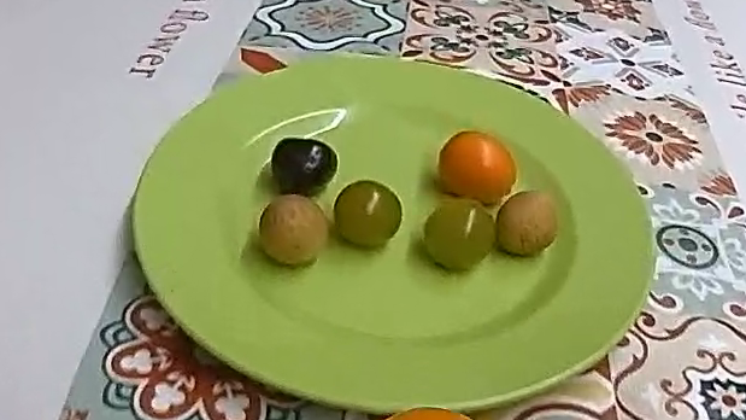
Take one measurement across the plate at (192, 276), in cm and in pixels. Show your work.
Real size ≈ 21.4 cm
Opposite edges: (135, 190), (652, 285)
Apparent size = sqrt((652 - 135)^2 + (285 - 190)^2) = 526 px
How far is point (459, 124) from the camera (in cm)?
36.6
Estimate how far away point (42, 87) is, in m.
0.377
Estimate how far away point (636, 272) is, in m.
0.291
